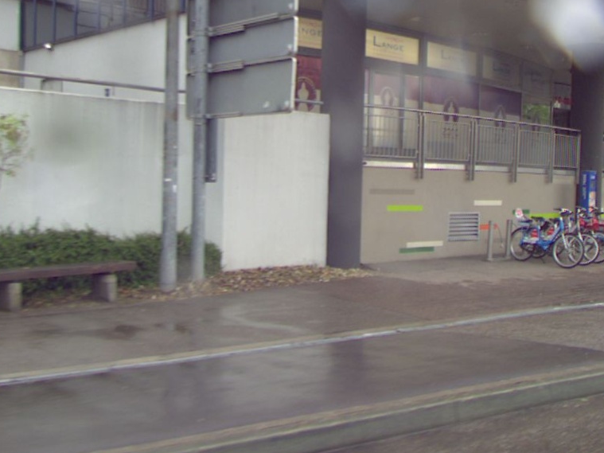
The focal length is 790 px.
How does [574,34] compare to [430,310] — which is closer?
[430,310]

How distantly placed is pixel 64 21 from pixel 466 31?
11.9m

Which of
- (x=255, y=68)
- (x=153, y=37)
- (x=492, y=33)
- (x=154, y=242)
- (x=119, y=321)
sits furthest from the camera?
(x=492, y=33)

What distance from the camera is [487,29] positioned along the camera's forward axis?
18.5m

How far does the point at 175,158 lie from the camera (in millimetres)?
12282

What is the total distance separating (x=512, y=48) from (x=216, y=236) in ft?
40.4

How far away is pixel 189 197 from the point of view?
12.2m

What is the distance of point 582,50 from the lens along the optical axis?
70.7ft

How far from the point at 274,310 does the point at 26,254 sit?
11.2ft

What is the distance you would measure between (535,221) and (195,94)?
796 centimetres

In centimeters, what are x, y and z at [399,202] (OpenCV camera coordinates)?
(187, -45, 1533)

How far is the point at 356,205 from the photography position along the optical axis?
46.0 feet

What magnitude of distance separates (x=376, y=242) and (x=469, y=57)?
24.1ft

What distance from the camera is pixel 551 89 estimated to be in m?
24.3

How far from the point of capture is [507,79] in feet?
71.2

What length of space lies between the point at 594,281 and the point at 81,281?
8257mm

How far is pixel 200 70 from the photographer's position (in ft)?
37.1

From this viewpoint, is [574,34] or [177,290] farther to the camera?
[574,34]

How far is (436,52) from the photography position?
19.2m

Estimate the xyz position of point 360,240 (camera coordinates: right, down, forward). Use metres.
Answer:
(1.01, 0.24, 14.13)

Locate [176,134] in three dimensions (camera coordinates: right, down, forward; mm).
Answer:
(-1976, -1393, 12233)

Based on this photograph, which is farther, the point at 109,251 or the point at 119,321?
the point at 109,251

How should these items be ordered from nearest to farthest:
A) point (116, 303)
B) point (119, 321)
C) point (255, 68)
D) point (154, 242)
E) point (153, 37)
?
point (119, 321) → point (116, 303) → point (255, 68) → point (154, 242) → point (153, 37)
